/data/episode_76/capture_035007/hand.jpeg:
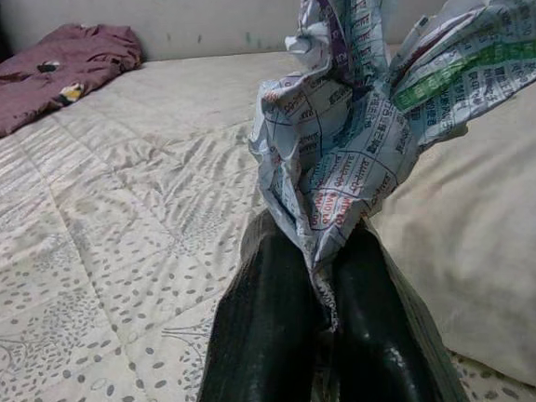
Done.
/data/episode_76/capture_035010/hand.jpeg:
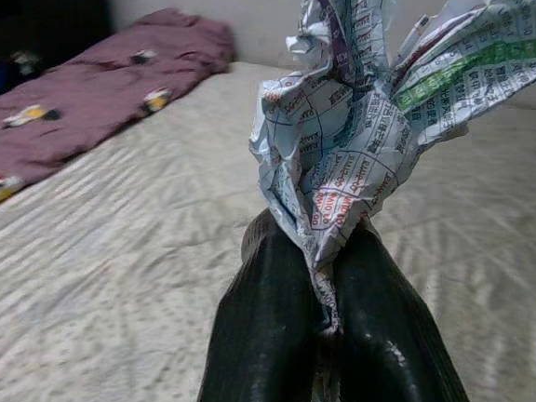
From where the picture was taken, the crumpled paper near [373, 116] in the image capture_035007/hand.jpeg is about 77 millimetres away.
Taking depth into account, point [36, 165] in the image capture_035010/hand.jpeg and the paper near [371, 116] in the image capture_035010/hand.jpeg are 880 millimetres apart.
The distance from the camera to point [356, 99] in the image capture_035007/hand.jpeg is 81 millimetres.
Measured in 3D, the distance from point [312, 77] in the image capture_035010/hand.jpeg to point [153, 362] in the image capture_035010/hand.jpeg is 471 millimetres.
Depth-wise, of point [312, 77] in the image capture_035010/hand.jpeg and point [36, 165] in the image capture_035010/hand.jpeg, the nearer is point [312, 77] in the image capture_035010/hand.jpeg.
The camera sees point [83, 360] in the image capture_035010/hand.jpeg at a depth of 469 millimetres.
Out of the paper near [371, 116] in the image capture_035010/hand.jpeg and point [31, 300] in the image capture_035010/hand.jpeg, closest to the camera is the paper near [371, 116] in the image capture_035010/hand.jpeg.
